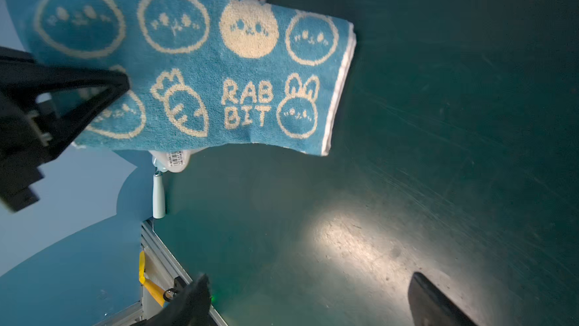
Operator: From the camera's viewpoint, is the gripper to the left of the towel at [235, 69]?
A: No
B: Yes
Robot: A
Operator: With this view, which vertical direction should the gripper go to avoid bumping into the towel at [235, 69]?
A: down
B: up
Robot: A
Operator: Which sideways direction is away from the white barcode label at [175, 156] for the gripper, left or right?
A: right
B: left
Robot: A
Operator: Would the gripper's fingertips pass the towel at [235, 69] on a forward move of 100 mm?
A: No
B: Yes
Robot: A
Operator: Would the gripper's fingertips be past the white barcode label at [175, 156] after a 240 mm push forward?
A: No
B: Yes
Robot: B
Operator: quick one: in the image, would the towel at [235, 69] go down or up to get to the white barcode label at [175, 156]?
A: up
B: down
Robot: B
